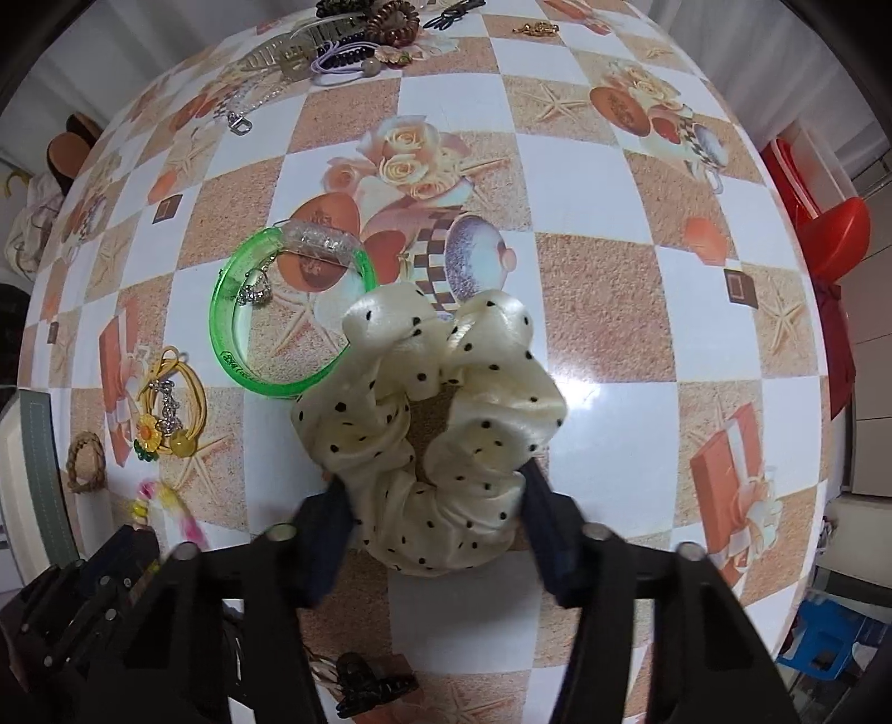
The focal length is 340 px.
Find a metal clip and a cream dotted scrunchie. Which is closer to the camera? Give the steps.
Metal clip: at (240, 124), depth ~ 16.0 cm
Cream dotted scrunchie: at (351, 421), depth ~ 9.5 cm
Depths: 9.5 < 16.0
Closer: cream dotted scrunchie
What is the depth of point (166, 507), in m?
0.131
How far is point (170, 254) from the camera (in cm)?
14.9
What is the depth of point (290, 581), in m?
0.065
